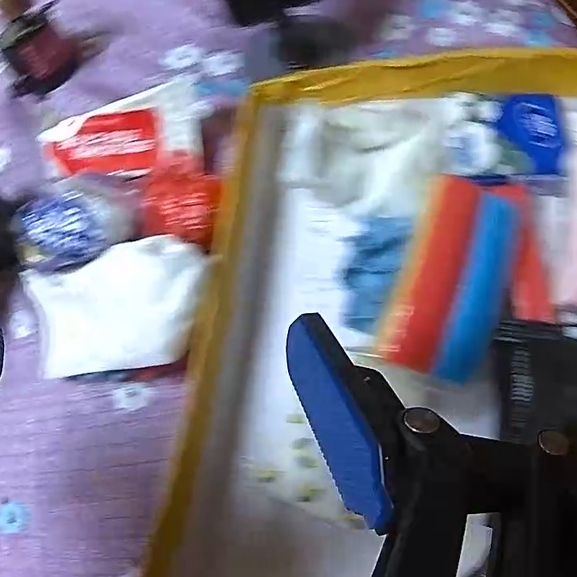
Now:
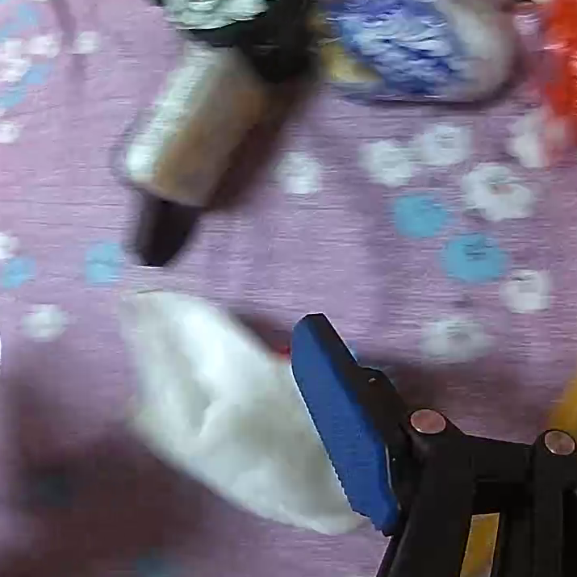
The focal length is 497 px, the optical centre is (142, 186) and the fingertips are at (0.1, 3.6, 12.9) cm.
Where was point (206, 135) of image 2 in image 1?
out of view
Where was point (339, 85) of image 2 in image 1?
[33, 263]
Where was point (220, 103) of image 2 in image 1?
out of view
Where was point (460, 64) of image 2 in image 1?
[95, 232]
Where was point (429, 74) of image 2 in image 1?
[76, 244]
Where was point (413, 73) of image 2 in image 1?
[66, 246]
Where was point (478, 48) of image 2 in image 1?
[105, 218]
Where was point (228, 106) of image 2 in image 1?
out of view
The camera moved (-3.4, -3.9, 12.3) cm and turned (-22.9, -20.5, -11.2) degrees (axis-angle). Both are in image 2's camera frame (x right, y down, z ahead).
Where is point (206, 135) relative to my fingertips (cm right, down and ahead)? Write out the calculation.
Same point in image 1: out of view, so can't triangulate
Depth ~ 20.2 cm
Right of the camera = (x - centre x) * depth / focal length = (206 - 142) * 20.2 / 497 = 2.6 cm
Down from the camera = (y - centre y) * depth / focal length = (135 - 186) * 20.2 / 497 = -2.1 cm
Offset = (right, down, depth) - fingertips = (2.6, -2.1, 20.2) - (0.1, 3.6, 12.9) = (2.5, -5.7, 7.3) cm
Between the fingers? no
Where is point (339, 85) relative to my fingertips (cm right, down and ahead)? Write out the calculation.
Same point in image 1: (33, 263)
Lens distortion: too large to triangulate
Depth ~ 18.8 cm
Right of the camera ~ 8.0 cm
Down from the camera ~ -4.1 cm
Offset = (right, down, depth) - fingertips = (8.0, -4.1, 18.8) - (0.1, 3.6, 12.9) = (7.9, -7.7, 5.9) cm
Between the fingers? no
